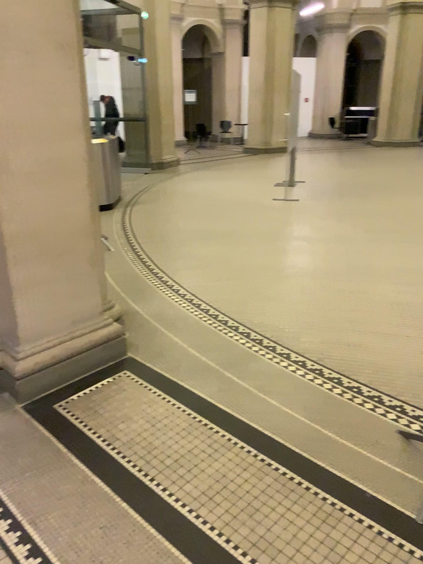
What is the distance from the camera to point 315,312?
11.8 feet

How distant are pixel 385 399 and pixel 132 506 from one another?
4.75ft

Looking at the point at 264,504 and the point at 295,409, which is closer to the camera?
the point at 264,504

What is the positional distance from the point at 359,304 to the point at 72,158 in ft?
7.95

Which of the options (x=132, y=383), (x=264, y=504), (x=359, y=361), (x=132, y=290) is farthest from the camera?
(x=132, y=290)

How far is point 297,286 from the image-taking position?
4086mm

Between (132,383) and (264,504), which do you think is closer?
(264,504)

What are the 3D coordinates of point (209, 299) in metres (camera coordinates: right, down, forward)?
(-0.01, 0.20, 3.85)

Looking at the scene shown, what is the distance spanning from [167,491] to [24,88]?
195 centimetres

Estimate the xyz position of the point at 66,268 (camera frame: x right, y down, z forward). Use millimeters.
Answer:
(-816, -40, 2645)

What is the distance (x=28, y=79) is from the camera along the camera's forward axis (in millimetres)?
2242

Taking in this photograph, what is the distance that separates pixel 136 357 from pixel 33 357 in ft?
2.18

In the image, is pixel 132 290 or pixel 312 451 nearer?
pixel 312 451

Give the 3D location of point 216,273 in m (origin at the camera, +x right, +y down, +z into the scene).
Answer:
(0.05, -0.02, 4.42)

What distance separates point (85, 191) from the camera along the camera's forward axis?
2.62 meters

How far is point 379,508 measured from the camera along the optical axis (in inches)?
73.1

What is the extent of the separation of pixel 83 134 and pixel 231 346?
160 centimetres

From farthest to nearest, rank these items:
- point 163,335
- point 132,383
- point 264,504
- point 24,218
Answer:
1. point 163,335
2. point 132,383
3. point 24,218
4. point 264,504

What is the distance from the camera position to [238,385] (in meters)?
2.69

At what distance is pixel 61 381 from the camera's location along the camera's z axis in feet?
8.80

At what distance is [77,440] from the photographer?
2.24 metres

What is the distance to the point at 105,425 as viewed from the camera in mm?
2346

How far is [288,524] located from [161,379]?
1174 mm
